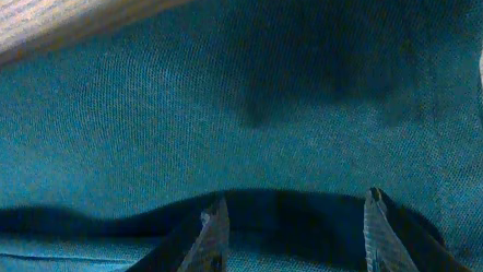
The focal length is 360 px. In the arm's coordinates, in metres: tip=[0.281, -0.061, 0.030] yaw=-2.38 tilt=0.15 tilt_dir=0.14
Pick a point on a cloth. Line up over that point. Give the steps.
Cloth: pixel (293, 85)
Where the gripper would land: (307, 148)
Offset right in the image ~ -0.006 m
Offset up in the image ~ 0.025 m
Image right, in the arm's axes = (cos(yaw), sin(yaw)) = (cos(-2.38), sin(-2.38)) = (-0.724, -0.690)
Image up, in the arm's axes = (-sin(yaw), cos(yaw)) = (0.690, -0.724)
Move = offset right * image right + offset up * image up = -0.006 * (-0.724, -0.690) + 0.025 * (0.690, -0.724) = (0.022, -0.014) m
New position = tip + move = (0.281, -0.061) + (0.022, -0.014) = (0.303, -0.075) m
Distance to move = sqrt(0.022**2 + (-0.014)**2) = 0.026 m
Already lined up (within 0.02 m)? 0.026 >= 0.02, so no
